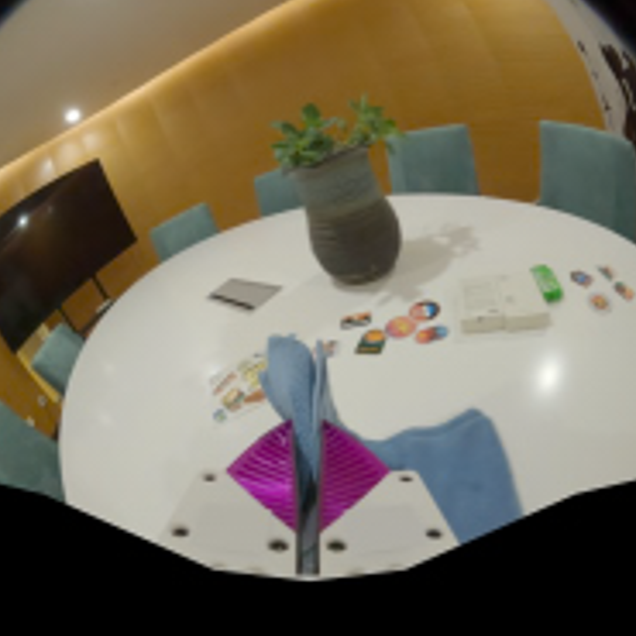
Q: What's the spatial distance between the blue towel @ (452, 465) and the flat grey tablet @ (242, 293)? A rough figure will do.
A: 0.74 m
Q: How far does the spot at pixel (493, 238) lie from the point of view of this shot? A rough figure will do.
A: 0.61 m
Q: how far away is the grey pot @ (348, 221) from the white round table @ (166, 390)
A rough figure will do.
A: 0.53 m
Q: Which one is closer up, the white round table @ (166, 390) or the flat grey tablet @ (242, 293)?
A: the white round table
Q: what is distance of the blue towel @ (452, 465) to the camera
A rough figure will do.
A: 0.26 m
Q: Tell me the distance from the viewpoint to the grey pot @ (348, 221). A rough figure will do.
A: 0.56 m
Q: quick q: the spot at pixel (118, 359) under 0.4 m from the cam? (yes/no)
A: no
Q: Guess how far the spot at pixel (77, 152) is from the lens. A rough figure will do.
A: 2.37 m
